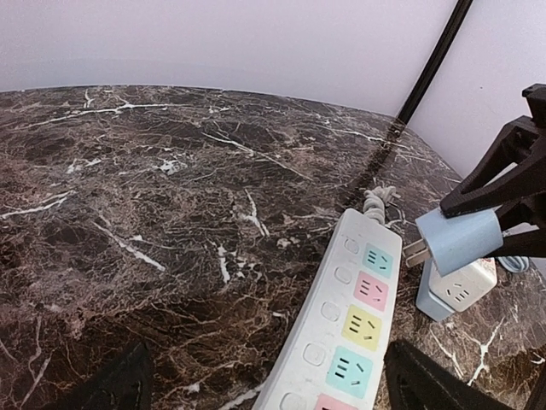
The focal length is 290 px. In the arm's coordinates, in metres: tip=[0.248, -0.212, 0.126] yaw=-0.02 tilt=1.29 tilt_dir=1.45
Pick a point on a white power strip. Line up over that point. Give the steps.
White power strip: at (328, 366)
Where the gripper would land: (218, 408)
Error right in the picture ≈ 0.071 m
Error up in the picture ≈ 0.028 m
Picture right, in the arm's axes = (cos(yaw), sin(yaw)) = (cos(-0.02), sin(-0.02)) = (1.000, -0.020)
Picture up, in the arm's axes = (-sin(yaw), cos(yaw)) = (0.020, 1.000)
Move = error right × picture right + error up × picture up = 0.071 × (1.000, -0.020) + 0.028 × (0.020, 1.000) = (0.072, 0.027) m
New position = tip + move = (0.248, -0.212) + (0.072, 0.027) = (0.320, -0.185) m
Length of the move = √(0.072² + 0.027²) = 0.077 m
Lined up before the move (within 0.02 m)? 0.077 ≥ 0.02, so no
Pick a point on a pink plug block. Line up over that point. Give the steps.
Pink plug block: at (370, 290)
Where the gripper would land: (218, 408)
Error right in the picture ≈ 0.123 m
Error up in the picture ≈ 0.100 m
Picture right, in the arm's axes = (cos(yaw), sin(yaw)) = (cos(-0.02), sin(-0.02)) = (1.000, -0.020)
Picture up, in the arm's axes = (-sin(yaw), cos(yaw)) = (0.020, 1.000)
Move = error right × picture right + error up × picture up = 0.123 × (1.000, -0.020) + 0.100 × (0.020, 1.000) = (0.125, 0.098) m
New position = tip + move = (0.248, -0.212) + (0.125, 0.098) = (0.373, -0.114) m
Length of the move = √(0.125² + 0.098²) = 0.159 m
Lined up before the move (within 0.02 m)? 0.159 ≥ 0.02, so no
